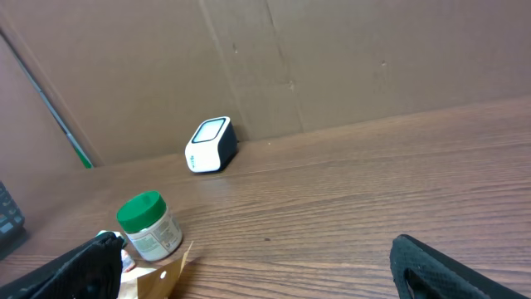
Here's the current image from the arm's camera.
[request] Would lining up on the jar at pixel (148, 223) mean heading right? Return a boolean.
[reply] False
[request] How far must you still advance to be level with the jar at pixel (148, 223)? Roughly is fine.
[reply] 22 centimetres.
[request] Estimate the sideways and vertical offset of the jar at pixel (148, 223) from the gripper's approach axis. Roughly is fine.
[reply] Left: 16 centimetres, down: 18 centimetres.
